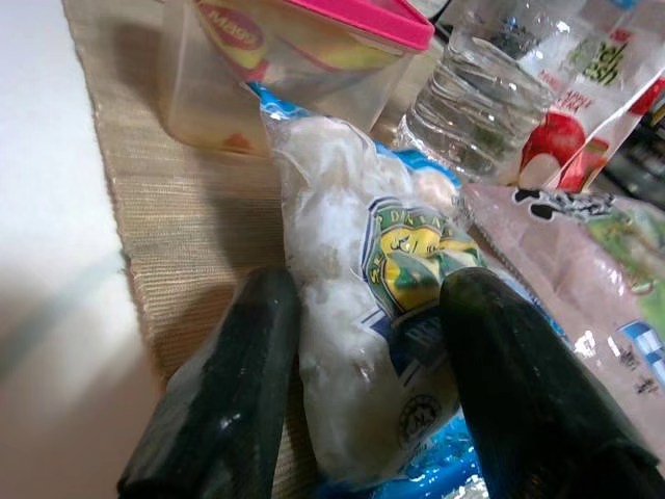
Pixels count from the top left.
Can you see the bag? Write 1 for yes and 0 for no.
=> 1
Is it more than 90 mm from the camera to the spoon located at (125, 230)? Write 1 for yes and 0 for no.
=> not visible
